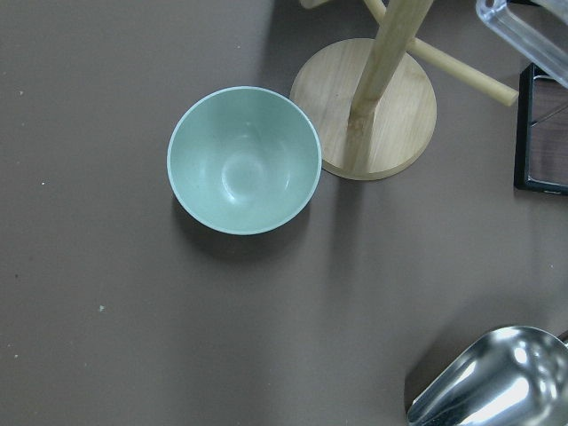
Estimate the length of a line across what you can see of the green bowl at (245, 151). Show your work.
Actual size ≈ 13.3 cm
Edge pixels: (167, 160), (320, 160)
Apparent size = 320 - 167 = 153 px
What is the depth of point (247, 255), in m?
0.397
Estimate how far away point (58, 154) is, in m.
0.413
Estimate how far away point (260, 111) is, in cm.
38.2
